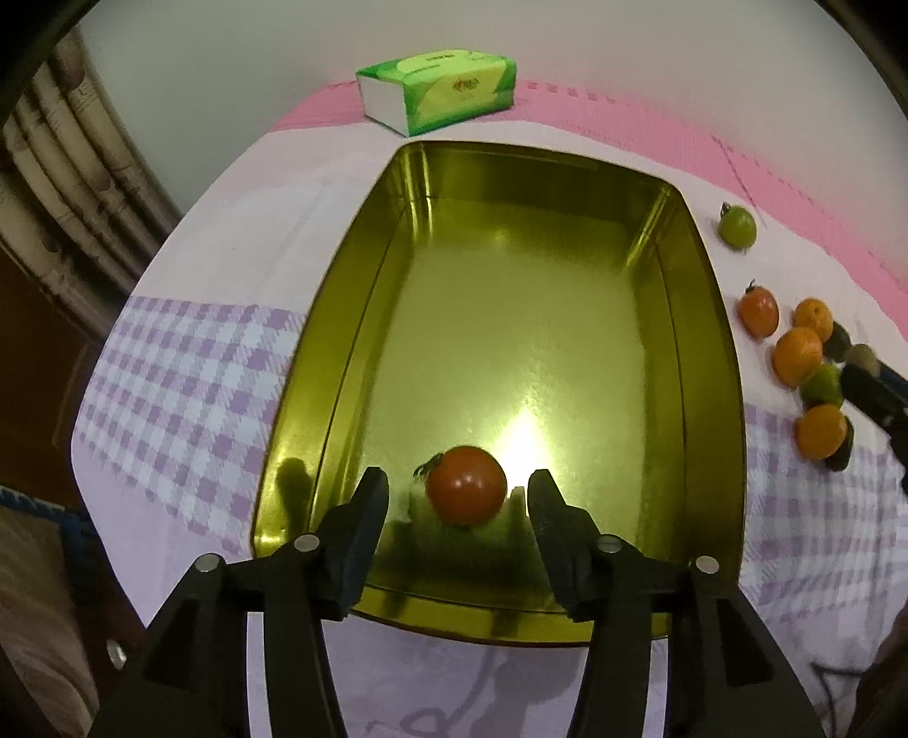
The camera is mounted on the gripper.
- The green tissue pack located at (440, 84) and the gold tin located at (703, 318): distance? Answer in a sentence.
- The real-world distance between the green tissue pack located at (440, 84) and the gold tin located at (703, 318) is approximately 27.4cm.
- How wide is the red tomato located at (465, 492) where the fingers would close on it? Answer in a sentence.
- A grasp on the red tomato located at (465, 492) requires a jaw opening of about 3.0cm.
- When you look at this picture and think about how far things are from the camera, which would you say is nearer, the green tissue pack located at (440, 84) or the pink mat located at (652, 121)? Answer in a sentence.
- In the depth comparison of the green tissue pack located at (440, 84) and the pink mat located at (652, 121), the closer one is the green tissue pack.
